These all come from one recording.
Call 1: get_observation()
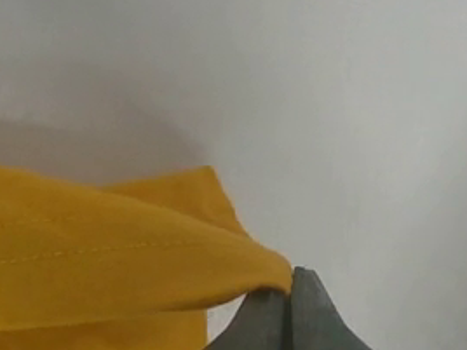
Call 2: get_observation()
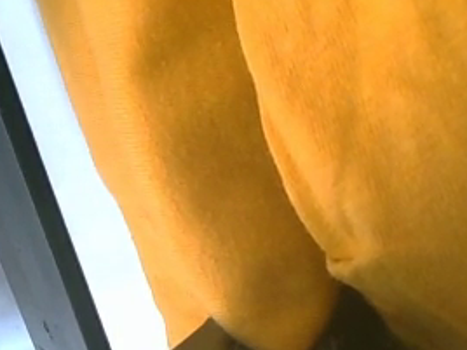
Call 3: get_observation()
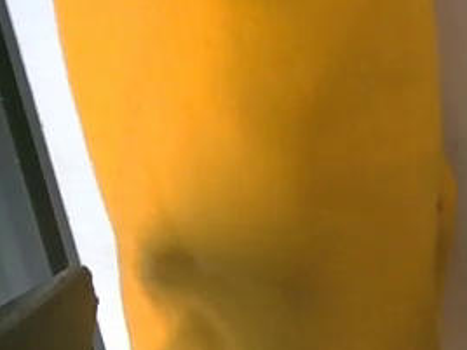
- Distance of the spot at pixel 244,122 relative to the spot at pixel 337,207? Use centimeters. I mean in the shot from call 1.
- 4.2 cm
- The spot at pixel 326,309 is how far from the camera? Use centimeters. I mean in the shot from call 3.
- 12.4 cm
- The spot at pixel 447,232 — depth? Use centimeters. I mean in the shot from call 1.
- 23.3 cm
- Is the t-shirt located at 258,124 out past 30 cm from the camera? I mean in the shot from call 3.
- No
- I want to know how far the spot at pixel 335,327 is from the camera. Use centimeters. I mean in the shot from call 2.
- 10.3 cm
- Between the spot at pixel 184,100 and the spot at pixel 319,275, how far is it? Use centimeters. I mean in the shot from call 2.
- 3.4 cm
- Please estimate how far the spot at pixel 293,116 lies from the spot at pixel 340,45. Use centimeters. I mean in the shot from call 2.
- 1.2 cm
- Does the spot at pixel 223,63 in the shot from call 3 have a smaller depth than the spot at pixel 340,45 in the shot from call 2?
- No
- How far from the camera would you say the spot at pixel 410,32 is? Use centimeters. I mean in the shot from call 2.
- 8.4 cm
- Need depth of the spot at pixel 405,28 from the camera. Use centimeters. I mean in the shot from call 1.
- 22.2 cm
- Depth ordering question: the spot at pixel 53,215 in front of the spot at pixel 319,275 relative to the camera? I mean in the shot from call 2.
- No
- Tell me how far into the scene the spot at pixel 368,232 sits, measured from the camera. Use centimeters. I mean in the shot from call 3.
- 12.2 cm
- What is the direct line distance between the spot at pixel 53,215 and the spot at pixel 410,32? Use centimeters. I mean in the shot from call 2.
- 28.9 cm
